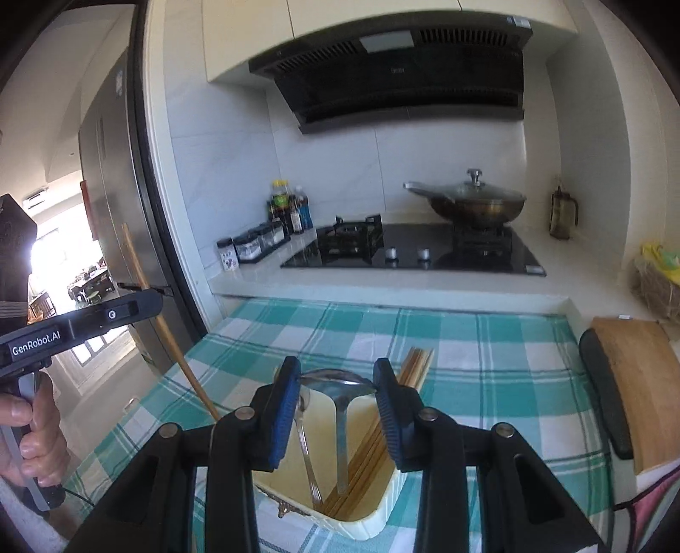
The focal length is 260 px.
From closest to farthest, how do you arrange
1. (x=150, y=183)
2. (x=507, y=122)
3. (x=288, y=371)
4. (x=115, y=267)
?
(x=288, y=371) < (x=150, y=183) < (x=507, y=122) < (x=115, y=267)

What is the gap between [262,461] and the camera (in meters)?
0.069

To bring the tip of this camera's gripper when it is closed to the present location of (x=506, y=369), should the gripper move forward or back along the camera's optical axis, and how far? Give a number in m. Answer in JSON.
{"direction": "forward", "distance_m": 0.237}

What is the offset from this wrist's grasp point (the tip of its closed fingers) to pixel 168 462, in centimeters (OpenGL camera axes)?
(-4.9, -1.1, 7.8)

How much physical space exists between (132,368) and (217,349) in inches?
75.53

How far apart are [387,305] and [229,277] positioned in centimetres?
51.6

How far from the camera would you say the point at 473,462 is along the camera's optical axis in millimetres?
65

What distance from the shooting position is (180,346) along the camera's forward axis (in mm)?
1043

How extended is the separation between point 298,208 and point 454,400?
979mm

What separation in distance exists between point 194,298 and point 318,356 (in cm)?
53.6

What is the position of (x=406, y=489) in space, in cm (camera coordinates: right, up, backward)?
(8.5, -23.7, -24.4)

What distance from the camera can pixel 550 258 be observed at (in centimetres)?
56.1

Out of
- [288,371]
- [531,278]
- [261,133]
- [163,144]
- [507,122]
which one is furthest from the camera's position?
[261,133]

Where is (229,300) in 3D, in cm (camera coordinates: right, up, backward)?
(-35.8, -2.1, -82.8)

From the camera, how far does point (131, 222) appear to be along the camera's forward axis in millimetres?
777

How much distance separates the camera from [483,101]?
0.608 meters

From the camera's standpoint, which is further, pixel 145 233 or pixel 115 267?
pixel 115 267

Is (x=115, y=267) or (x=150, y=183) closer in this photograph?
(x=150, y=183)

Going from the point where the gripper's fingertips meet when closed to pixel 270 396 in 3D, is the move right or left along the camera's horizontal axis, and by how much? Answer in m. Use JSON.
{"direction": "left", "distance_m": 0.026}

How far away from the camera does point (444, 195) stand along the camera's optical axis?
54.2 centimetres

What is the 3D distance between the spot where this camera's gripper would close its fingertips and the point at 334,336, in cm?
41.6

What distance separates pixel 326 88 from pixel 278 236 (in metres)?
0.614

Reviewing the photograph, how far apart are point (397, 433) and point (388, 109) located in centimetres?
99.9

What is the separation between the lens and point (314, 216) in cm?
119.2

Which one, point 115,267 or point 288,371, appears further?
point 115,267

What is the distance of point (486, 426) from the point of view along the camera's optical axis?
0.950 ft

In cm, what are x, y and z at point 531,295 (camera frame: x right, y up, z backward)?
(41.8, -0.1, -44.3)
